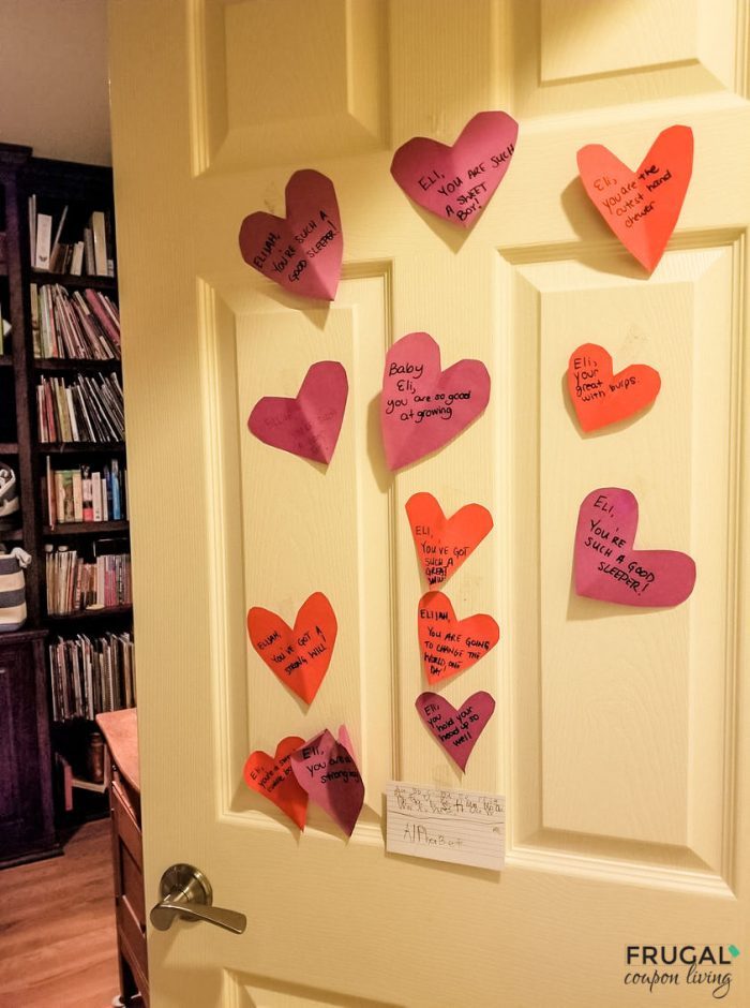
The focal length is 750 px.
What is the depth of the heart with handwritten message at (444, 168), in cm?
80.3
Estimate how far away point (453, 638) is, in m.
0.847
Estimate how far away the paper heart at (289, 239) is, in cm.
86.6
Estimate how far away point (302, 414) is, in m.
0.880
